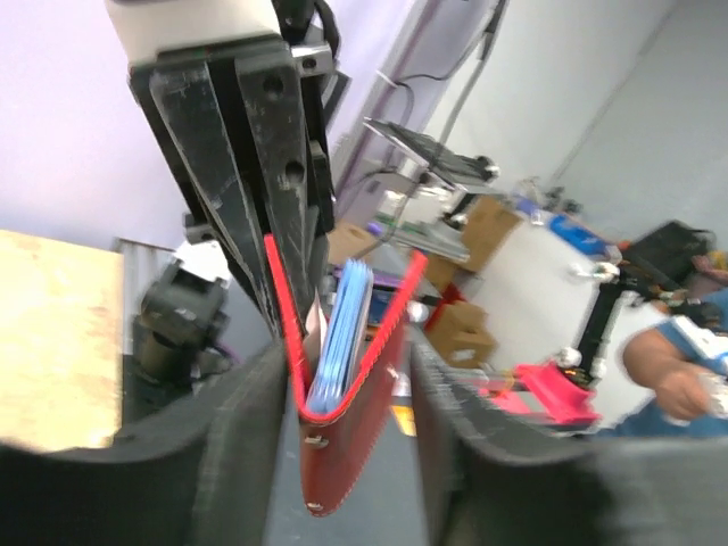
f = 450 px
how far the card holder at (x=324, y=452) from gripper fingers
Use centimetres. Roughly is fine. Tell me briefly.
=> Measured from the fingertips, the card holder at (x=324, y=452) is 3 cm away.
